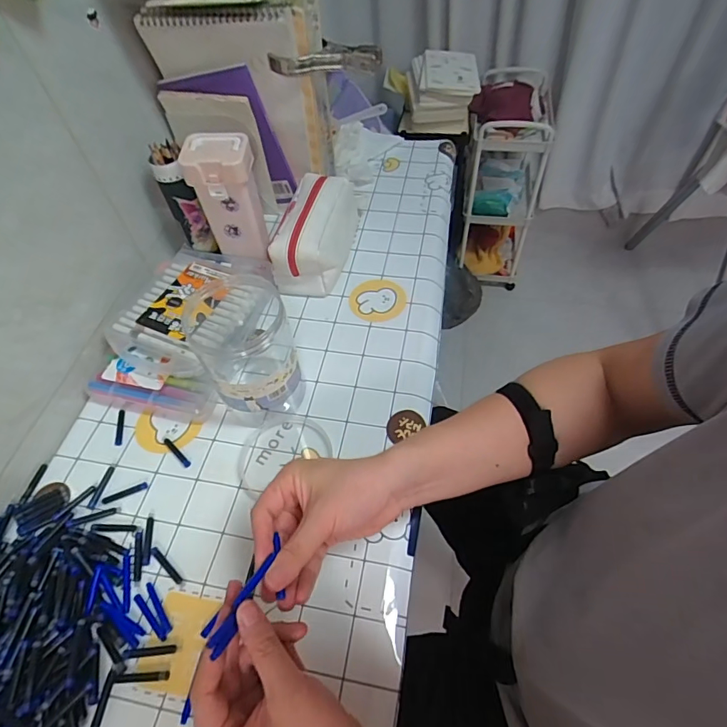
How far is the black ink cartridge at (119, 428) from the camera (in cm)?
54.1
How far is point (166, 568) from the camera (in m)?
0.444
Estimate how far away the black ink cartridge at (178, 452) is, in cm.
51.8
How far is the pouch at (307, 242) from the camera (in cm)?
67.3
